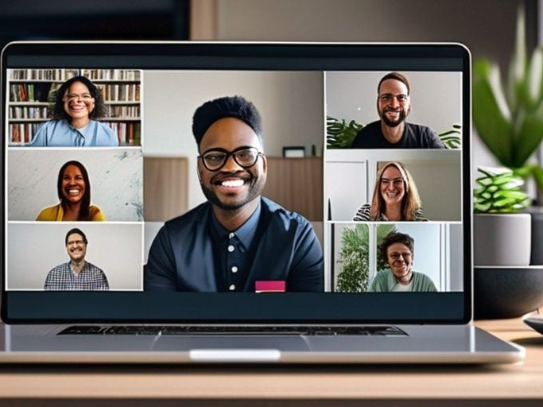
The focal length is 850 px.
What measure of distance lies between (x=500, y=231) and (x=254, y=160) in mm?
352

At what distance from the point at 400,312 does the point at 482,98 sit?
531mm

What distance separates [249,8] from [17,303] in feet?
1.90

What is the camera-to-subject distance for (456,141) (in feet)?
2.62

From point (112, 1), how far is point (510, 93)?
0.58 m

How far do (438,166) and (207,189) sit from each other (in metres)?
0.22

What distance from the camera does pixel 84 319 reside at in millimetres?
766

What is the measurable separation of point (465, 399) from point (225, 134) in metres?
0.35

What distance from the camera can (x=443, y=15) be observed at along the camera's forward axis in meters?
1.20

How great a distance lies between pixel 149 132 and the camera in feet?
2.53

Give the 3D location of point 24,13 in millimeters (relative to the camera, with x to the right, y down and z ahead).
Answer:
(-337, -260, 1134)

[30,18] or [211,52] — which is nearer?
[211,52]

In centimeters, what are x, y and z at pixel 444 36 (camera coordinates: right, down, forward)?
(24, -23, 120)

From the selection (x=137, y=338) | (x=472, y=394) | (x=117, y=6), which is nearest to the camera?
(x=472, y=394)

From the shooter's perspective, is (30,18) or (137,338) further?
(30,18)

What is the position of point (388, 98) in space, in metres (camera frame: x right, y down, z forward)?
(0.11, -0.10, 0.79)

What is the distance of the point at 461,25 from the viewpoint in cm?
120

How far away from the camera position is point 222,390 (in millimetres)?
525

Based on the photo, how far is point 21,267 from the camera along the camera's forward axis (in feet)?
2.52

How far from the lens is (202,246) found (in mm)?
782

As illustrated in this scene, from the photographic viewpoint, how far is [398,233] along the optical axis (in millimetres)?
785

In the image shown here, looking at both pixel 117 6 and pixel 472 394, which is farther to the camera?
pixel 117 6

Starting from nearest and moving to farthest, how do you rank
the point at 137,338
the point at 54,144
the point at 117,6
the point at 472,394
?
1. the point at 472,394
2. the point at 137,338
3. the point at 54,144
4. the point at 117,6
